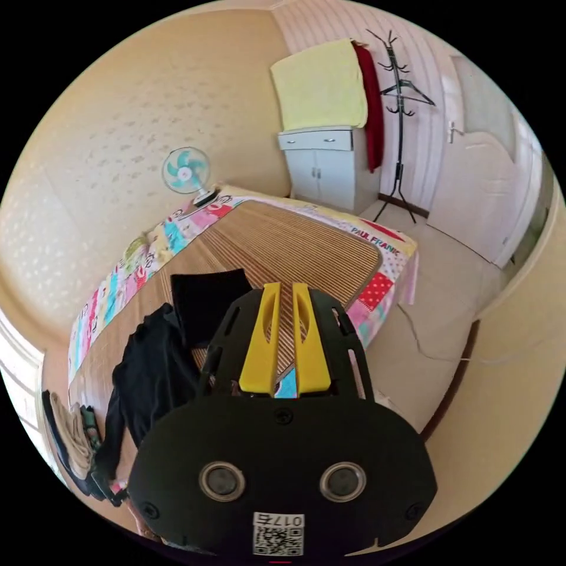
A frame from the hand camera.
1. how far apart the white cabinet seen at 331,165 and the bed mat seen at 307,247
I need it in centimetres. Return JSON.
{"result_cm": 132.7}
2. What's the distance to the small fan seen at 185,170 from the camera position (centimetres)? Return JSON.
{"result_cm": 91.0}
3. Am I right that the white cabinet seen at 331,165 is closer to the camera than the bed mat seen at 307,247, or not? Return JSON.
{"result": false}
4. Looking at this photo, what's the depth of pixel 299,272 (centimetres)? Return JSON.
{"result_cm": 49.1}
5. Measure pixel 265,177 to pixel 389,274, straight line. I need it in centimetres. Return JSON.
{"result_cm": 182.3}
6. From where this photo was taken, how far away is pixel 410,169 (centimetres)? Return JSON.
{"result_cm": 112.8}
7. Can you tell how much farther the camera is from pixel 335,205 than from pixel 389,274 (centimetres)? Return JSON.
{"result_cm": 120.9}
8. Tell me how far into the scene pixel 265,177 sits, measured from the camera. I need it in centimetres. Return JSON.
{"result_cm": 164.4}
